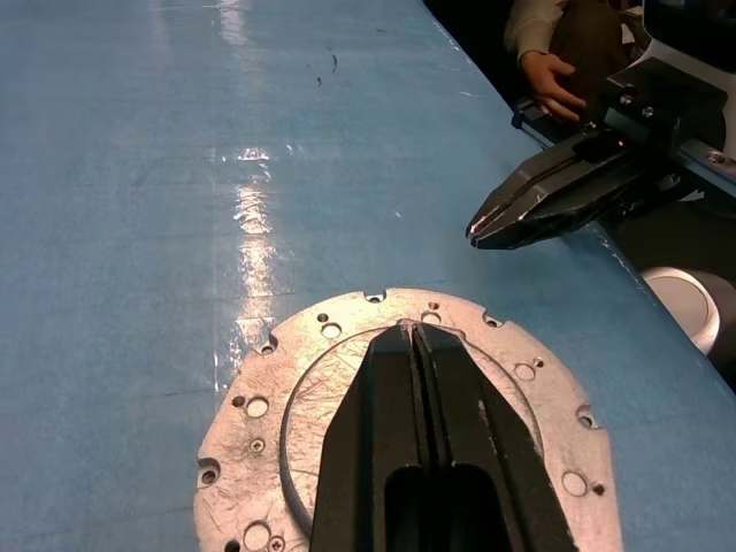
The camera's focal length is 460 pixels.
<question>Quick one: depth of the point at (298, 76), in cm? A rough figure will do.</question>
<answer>The depth is 31 centimeters.</answer>
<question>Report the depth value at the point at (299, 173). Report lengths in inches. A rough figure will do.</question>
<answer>Estimated at 9 inches.</answer>
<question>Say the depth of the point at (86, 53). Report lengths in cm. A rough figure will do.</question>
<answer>Roughly 29 centimeters.</answer>
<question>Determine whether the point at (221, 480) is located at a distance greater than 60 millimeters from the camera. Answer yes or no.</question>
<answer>Yes</answer>
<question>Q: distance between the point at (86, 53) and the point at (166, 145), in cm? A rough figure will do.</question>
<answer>Roughly 11 centimeters in a straight line.</answer>
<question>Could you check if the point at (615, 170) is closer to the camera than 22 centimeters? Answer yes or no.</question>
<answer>Yes</answer>
